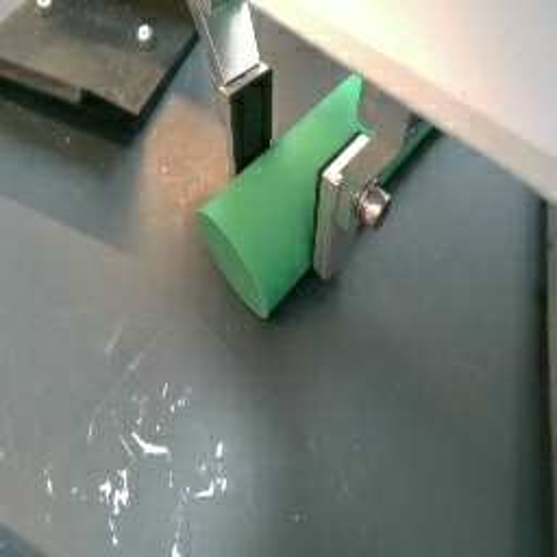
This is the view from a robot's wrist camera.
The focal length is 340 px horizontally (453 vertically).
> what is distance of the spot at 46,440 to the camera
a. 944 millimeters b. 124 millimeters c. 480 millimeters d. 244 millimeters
b. 124 millimeters
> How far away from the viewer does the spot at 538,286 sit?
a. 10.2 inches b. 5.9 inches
b. 5.9 inches
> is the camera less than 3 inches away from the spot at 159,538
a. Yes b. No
b. No
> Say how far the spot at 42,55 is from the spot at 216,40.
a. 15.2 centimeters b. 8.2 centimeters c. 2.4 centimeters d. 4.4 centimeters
a. 15.2 centimeters
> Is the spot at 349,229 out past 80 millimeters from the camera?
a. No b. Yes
b. Yes
